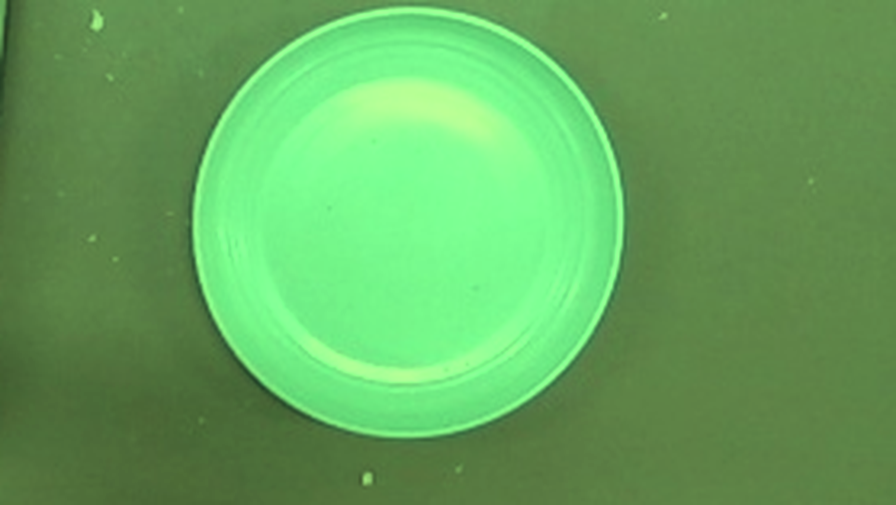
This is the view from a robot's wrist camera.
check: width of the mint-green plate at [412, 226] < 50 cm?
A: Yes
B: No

A: Yes

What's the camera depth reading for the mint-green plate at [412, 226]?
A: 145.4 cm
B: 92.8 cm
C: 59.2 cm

C: 59.2 cm

